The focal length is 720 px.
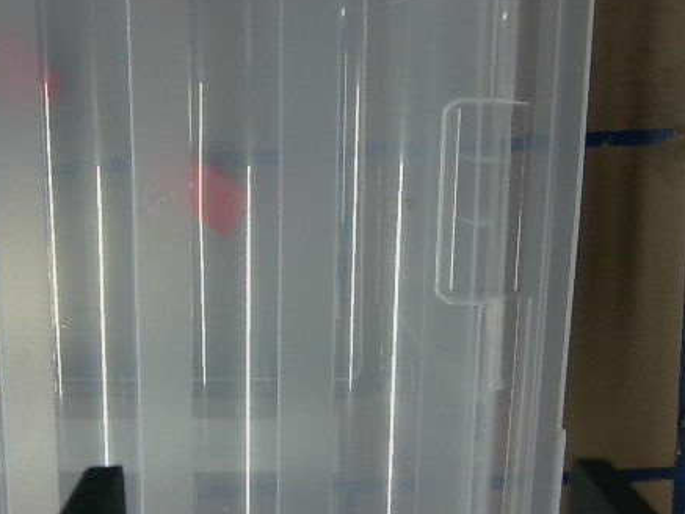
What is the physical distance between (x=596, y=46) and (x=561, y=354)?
0.247 meters

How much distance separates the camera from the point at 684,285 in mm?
510

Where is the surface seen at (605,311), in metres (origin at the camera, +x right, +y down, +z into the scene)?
(0.179, 0.036, 0.511)

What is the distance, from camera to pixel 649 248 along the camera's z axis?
50.3cm

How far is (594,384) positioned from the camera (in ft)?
1.721

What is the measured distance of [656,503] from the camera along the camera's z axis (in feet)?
1.790

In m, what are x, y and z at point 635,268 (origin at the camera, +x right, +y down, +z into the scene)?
(0.198, 0.007, 0.505)

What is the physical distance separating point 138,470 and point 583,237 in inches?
12.76

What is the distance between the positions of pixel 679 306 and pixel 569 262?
24.9 cm

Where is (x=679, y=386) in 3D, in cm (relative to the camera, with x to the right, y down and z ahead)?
(23.4, 8.9, 52.6)

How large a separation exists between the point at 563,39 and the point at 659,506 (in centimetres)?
39.3

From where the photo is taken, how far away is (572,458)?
0.536m

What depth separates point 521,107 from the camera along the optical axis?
11.62 inches

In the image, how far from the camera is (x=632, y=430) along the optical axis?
20.94 inches

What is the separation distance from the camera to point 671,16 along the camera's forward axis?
0.469 meters

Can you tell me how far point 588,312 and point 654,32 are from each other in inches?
7.48

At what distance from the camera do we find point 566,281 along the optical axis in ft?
1.014
